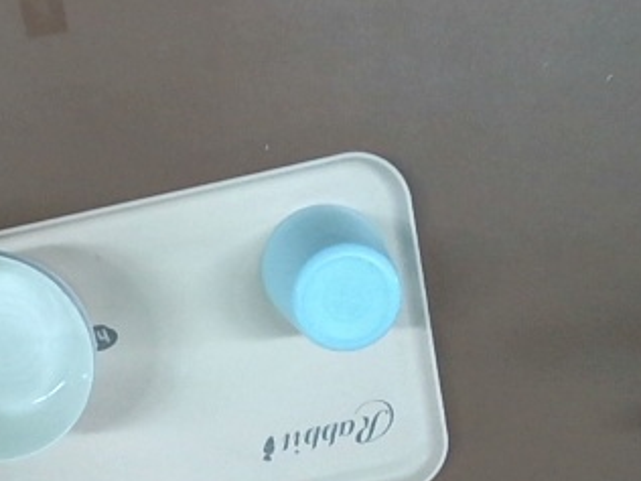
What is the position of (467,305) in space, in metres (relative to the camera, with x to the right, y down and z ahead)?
(0.089, 0.041, 0.502)

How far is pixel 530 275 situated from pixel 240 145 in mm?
195

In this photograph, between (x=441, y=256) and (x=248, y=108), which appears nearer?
(x=248, y=108)

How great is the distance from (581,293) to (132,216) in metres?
0.279

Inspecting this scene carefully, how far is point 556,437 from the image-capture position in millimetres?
526

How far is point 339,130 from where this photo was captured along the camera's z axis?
472mm

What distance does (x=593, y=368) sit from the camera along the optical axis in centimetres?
52.2

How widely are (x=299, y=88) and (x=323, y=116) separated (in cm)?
2.2

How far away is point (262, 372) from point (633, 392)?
238mm

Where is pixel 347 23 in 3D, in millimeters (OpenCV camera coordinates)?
(13, -122, 463)

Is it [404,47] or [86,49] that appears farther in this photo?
[404,47]

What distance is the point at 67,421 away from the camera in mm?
424

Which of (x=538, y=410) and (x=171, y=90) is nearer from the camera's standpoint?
(x=171, y=90)

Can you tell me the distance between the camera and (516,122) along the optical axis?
48.8cm

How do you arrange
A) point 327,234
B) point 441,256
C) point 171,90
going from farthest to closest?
point 441,256 → point 171,90 → point 327,234

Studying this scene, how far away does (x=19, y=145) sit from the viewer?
44.3cm

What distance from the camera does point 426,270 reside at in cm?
49.5

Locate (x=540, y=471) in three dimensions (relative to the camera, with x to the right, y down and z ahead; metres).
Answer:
(0.142, 0.152, 0.528)

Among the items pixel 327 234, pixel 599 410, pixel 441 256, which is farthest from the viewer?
pixel 599 410

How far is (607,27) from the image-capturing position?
487 mm

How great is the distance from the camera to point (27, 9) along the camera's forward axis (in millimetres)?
433

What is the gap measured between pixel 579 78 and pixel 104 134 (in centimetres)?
27.6

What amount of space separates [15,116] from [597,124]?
0.339 m
